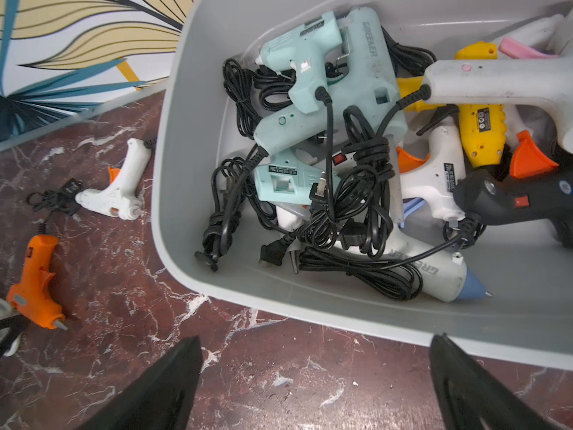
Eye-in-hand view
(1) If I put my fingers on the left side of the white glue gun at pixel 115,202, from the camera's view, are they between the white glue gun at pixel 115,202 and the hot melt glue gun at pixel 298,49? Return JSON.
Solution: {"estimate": "no"}
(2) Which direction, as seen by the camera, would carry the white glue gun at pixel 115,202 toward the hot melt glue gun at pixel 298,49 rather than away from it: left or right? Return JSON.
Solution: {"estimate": "right"}
